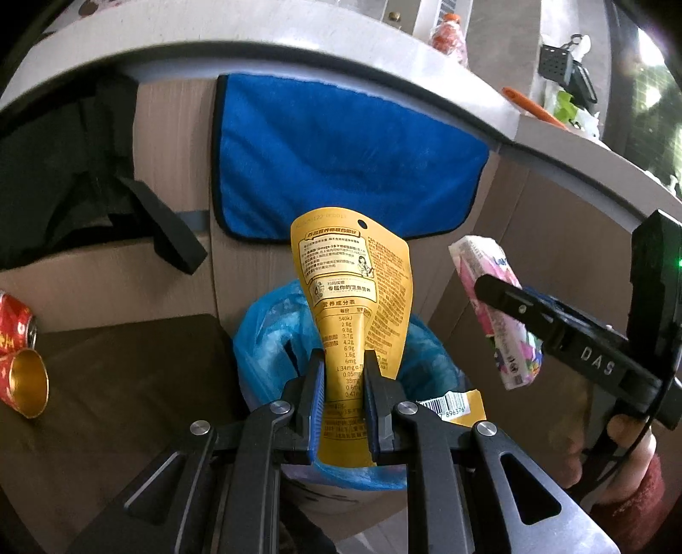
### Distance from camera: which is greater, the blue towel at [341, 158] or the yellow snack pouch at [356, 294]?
the blue towel

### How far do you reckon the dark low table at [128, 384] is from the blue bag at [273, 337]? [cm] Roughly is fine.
about 17cm

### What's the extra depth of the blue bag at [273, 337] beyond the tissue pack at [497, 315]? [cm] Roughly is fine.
about 12cm

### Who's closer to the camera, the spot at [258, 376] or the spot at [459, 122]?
the spot at [258, 376]

